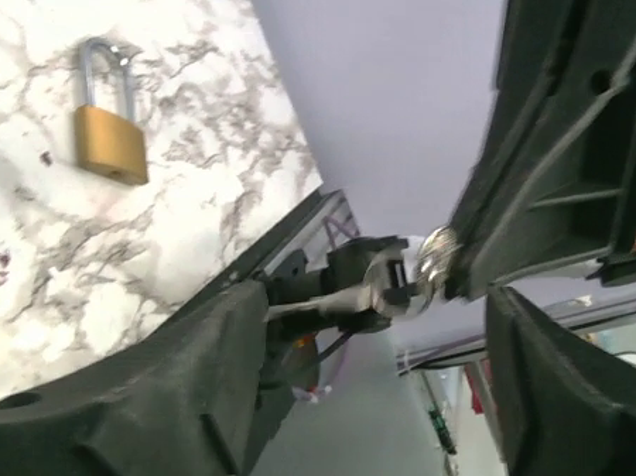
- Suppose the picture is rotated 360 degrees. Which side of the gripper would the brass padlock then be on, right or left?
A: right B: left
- B: left
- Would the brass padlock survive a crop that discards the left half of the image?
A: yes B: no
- B: no
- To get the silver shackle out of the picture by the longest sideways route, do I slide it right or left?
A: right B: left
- A: right
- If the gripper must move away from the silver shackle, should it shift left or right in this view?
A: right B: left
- A: right
